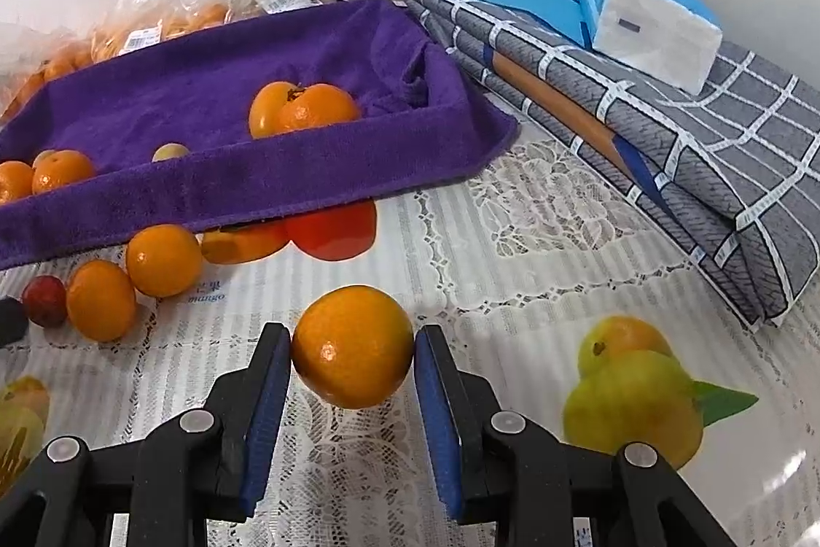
Prompt: I'm about to grab the oval orange fruit at pixel column 353, row 337. How wide is it? Answer in inches.
Response: About 1.3in, judging by the image.

Prompt: Estimate how far from the lens the oval orange fruit at pixel column 353, row 337 is. Answer in inches.
Response: Its depth is about 4.4in.

